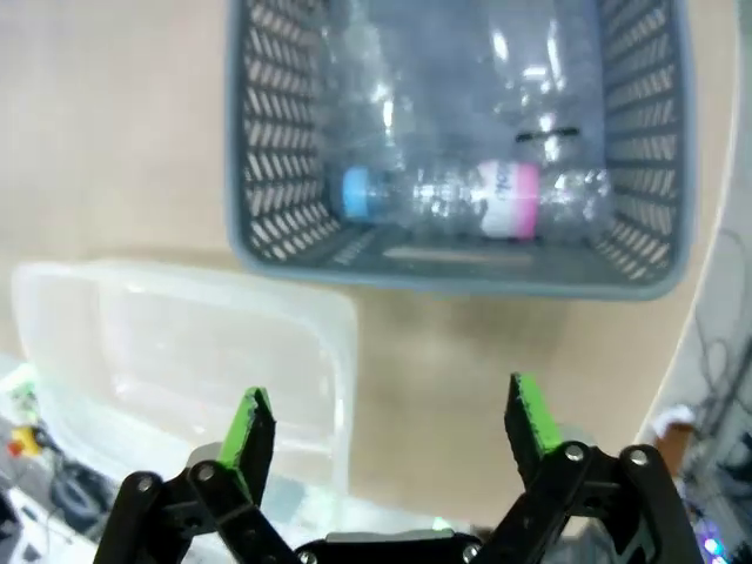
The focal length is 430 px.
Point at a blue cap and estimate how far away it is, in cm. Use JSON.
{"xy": [356, 182], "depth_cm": 28.6}
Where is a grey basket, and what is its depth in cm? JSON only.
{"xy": [288, 234], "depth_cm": 23.8}
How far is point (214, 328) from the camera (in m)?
0.39
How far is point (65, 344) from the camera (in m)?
0.46
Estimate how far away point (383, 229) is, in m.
0.28
